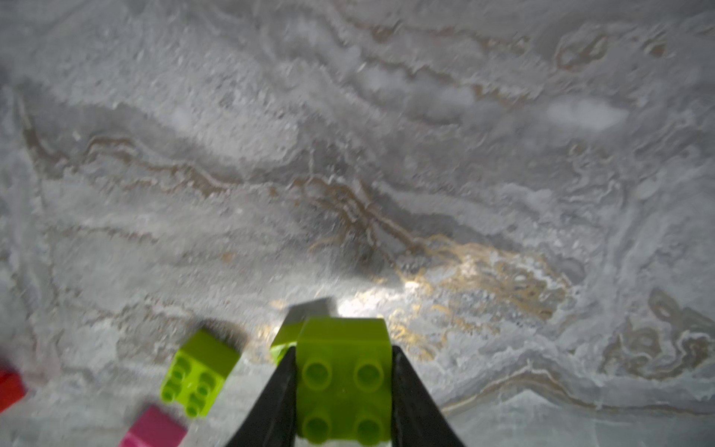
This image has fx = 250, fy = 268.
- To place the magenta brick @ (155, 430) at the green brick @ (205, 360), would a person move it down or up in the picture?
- up
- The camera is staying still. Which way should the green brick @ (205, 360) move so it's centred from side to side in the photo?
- right
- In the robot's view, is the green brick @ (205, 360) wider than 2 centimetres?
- yes
